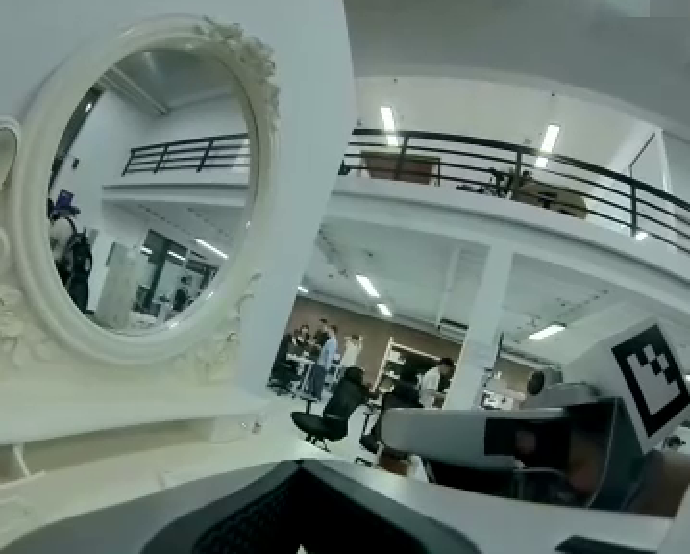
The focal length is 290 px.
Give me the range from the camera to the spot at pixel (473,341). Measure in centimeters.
251.5 centimeters
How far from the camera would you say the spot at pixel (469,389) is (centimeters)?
238.1 centimeters
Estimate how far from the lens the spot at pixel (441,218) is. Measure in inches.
113.0 inches
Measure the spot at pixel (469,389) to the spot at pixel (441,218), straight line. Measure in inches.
63.3 inches
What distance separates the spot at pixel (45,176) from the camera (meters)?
0.249 meters
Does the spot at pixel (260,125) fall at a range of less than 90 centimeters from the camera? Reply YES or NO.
YES
